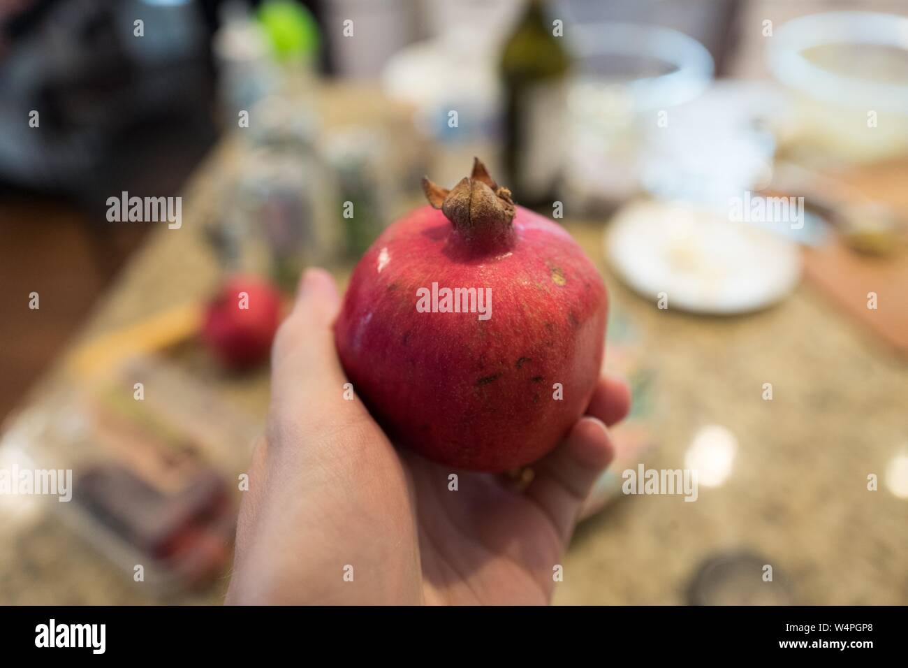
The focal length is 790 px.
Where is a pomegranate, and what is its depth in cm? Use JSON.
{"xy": [471, 342], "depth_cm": 28.4}
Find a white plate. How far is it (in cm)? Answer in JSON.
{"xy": [701, 258], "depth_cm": 65.8}
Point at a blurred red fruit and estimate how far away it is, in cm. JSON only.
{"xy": [242, 322], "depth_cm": 57.0}
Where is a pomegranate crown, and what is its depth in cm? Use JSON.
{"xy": [475, 205], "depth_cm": 28.9}
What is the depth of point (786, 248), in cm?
66.0
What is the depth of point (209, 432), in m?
0.509
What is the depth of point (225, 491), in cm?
47.2
